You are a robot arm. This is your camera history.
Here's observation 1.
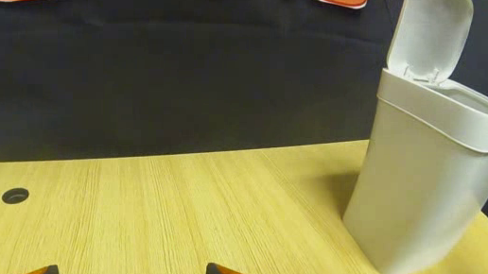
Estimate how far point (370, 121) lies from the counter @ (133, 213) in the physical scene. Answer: approximately 606 mm
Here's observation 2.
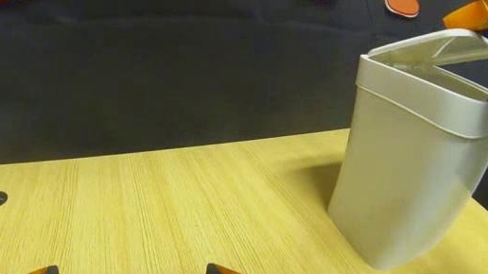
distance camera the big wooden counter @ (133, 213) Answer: approximately 447 mm
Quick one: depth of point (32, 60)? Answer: approximately 372 mm
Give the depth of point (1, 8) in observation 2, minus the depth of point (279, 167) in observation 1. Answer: -343 mm
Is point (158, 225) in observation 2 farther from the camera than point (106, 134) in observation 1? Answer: no
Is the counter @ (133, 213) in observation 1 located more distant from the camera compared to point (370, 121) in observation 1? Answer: no
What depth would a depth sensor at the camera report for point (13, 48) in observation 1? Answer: approximately 358 mm
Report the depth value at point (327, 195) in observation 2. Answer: approximately 561 mm
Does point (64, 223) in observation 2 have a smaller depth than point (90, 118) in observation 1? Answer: yes
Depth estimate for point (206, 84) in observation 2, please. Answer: approximately 535 mm
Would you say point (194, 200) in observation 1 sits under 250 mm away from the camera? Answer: no
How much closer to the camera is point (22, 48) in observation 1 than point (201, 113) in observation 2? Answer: 206 mm
